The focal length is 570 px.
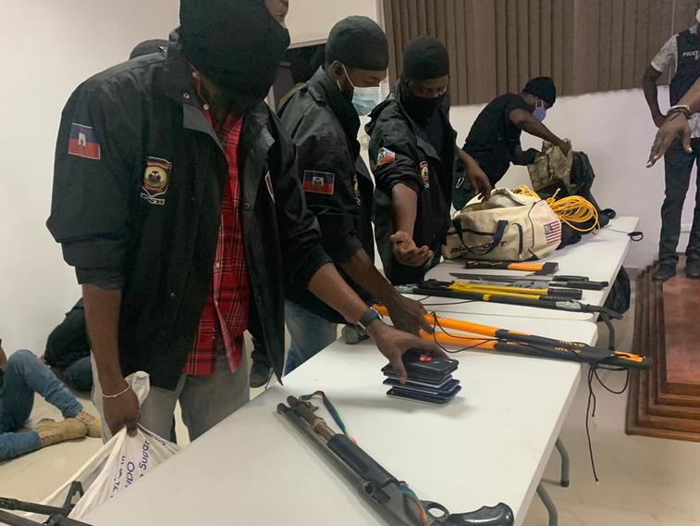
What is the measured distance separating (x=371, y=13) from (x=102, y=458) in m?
4.44

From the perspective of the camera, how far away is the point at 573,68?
414cm

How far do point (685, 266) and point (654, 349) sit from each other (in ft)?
3.45

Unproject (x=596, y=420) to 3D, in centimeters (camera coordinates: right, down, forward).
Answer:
(107, 68, 248)

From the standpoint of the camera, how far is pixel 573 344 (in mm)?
1320

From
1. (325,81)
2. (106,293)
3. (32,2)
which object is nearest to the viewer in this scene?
(106,293)

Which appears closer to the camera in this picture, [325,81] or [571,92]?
[325,81]

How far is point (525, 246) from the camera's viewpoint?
2193mm

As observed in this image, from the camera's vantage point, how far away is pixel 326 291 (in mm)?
1316

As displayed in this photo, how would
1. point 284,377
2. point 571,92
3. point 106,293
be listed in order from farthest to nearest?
point 571,92 > point 284,377 > point 106,293

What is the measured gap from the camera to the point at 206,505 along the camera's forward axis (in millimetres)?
881

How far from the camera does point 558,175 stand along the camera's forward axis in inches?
141

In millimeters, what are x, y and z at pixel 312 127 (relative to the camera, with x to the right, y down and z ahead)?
(-102, -365, 1538)

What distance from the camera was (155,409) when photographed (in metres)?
1.20

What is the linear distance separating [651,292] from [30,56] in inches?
161

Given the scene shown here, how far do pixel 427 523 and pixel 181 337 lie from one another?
602mm

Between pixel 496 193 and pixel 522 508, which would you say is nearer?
pixel 522 508

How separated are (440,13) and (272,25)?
3.83 meters

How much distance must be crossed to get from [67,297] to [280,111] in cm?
265

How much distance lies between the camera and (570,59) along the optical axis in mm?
4138

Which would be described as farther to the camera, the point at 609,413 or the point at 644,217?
the point at 644,217

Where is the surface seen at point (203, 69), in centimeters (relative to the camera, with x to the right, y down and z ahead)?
(-27, -36, 106)

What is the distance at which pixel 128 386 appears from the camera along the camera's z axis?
108 cm
